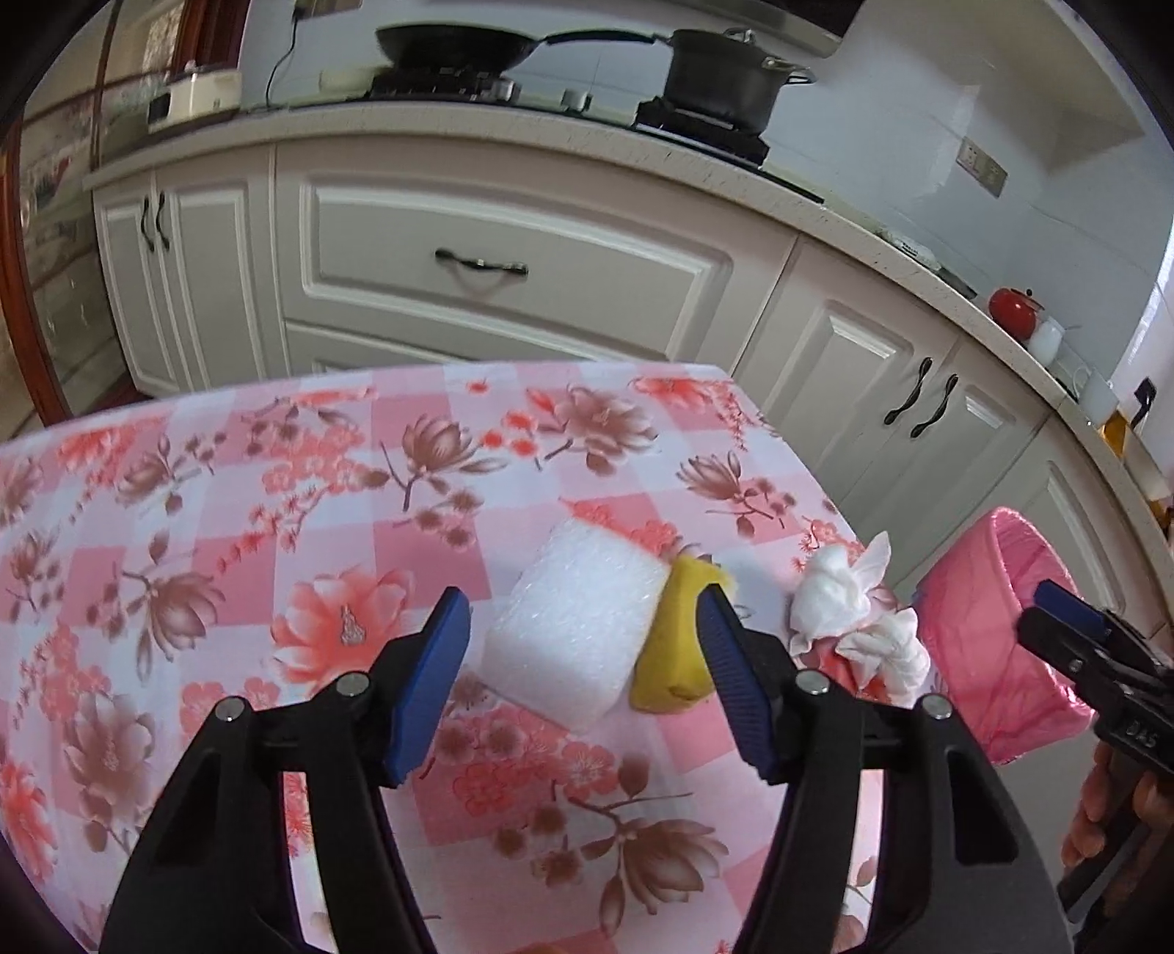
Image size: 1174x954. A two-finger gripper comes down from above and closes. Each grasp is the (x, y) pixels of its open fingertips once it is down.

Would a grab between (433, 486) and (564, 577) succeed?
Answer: No

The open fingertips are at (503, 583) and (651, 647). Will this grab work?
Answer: Yes

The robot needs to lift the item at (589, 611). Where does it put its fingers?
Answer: [[493, 583], [658, 663]]

